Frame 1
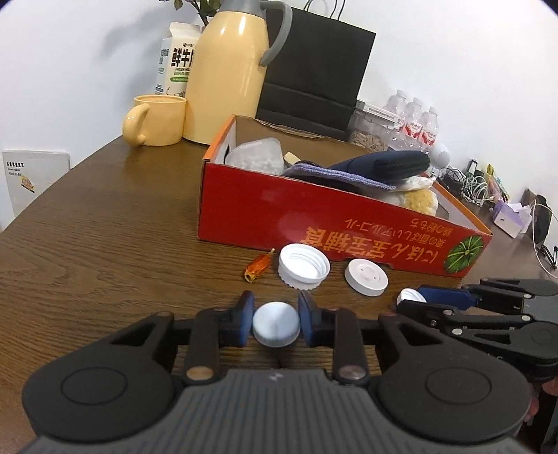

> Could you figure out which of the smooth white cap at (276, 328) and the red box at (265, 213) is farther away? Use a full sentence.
In this photo, of the smooth white cap at (276, 328) and the red box at (265, 213), the more distant one is the red box.
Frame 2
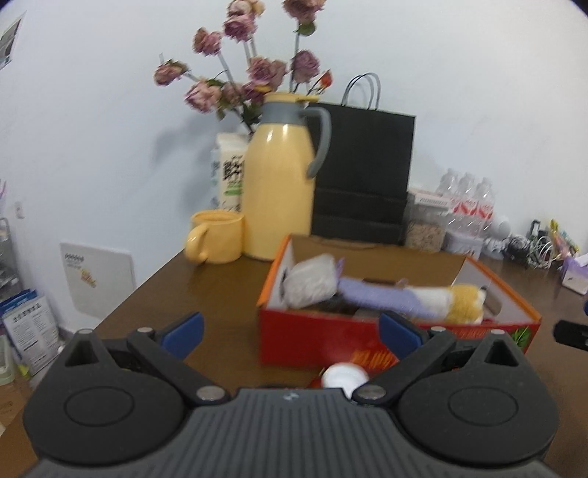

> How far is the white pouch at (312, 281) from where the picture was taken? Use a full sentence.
The depth of the white pouch at (312, 281) is 33.9 cm.
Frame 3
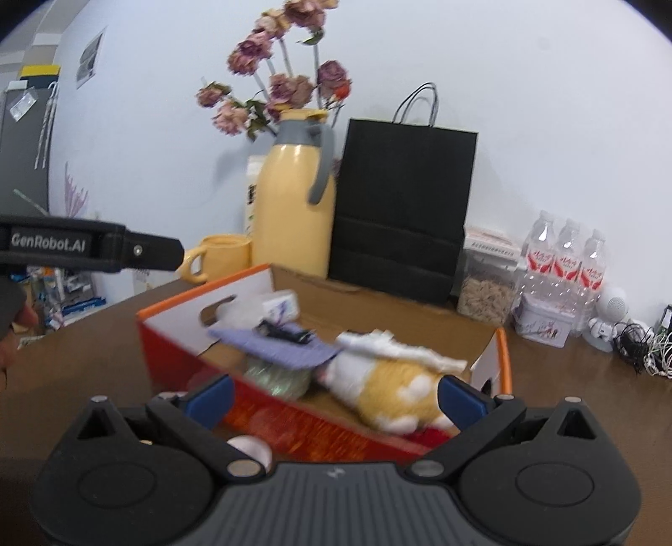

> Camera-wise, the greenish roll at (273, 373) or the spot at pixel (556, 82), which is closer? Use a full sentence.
Of the greenish roll at (273, 373) and the spot at pixel (556, 82), the camera is closer to the greenish roll at (273, 373).
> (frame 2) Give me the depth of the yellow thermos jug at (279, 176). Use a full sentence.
The z-distance from the camera to the yellow thermos jug at (279, 176) is 46.5 cm.
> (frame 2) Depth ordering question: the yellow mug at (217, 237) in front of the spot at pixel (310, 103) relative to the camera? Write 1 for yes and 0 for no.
1
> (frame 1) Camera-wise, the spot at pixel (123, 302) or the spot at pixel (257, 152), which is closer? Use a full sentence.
Comparing the spot at pixel (123, 302) with the spot at pixel (257, 152), the nearer to the camera is the spot at pixel (123, 302).
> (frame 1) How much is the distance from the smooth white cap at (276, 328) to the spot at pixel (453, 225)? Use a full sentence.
The vector from the smooth white cap at (276, 328) to the spot at pixel (453, 225) has a length of 20.5 cm.
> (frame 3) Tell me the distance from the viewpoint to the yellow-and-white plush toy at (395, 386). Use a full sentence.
The camera's distance to the yellow-and-white plush toy at (395, 386) comes out to 22.0 cm.
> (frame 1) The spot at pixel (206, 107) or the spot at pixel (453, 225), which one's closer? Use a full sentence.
Between the spot at pixel (453, 225) and the spot at pixel (206, 107), the one more in the foreground is the spot at pixel (453, 225).
